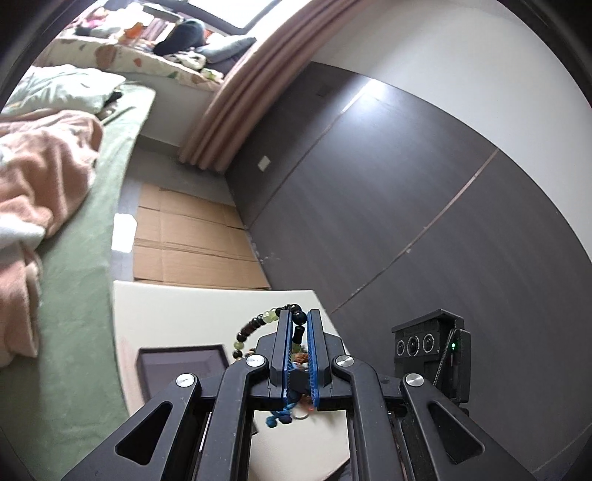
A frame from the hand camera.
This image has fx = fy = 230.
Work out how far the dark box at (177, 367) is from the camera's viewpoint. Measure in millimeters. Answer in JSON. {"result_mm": 202}
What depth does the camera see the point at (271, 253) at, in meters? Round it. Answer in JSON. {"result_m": 1.23}
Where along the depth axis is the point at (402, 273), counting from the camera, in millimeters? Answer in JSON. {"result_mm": 753}
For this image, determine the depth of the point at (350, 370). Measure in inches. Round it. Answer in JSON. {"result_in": 3}
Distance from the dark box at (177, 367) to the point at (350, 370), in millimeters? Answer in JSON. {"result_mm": 212}
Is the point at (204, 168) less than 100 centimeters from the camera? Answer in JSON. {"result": false}
